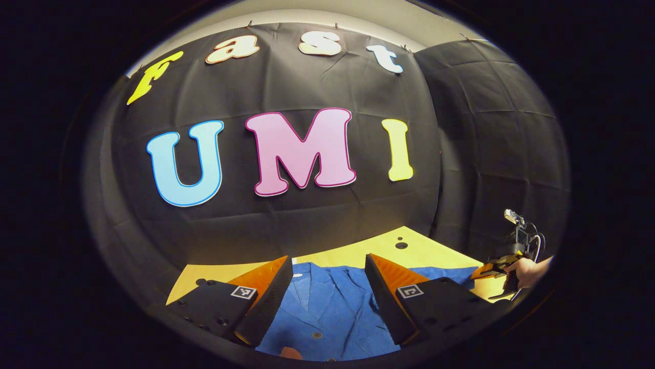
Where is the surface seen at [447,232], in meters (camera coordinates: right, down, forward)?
(0.778, 0.328, 0.816)

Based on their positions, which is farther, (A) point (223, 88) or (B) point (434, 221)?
(B) point (434, 221)

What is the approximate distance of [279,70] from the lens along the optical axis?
464mm

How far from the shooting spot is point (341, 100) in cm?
57.0

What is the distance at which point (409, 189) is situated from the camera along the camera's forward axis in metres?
0.77

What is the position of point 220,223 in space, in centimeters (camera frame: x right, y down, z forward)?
(-39.9, 15.0, 50.5)

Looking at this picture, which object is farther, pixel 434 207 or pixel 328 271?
pixel 434 207

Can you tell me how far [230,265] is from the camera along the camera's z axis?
1.816 ft

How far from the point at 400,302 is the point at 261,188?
553mm

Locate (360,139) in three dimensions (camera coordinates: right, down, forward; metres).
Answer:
(0.134, -0.224, 0.623)

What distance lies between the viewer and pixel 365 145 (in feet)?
2.08

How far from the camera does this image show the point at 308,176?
0.58 meters

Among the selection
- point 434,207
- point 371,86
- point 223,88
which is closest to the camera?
point 223,88

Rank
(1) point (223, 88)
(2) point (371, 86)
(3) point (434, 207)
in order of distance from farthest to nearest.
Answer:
(3) point (434, 207) → (2) point (371, 86) → (1) point (223, 88)

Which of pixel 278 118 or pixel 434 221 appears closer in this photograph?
pixel 278 118

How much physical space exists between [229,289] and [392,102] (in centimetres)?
88.5

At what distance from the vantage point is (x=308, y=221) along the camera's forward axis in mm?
620

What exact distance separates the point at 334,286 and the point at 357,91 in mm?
863

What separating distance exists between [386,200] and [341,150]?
1.132 feet

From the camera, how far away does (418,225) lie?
2.857ft

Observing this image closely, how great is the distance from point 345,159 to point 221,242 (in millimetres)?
618

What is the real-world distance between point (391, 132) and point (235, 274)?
97.6 cm

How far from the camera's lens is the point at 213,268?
510mm
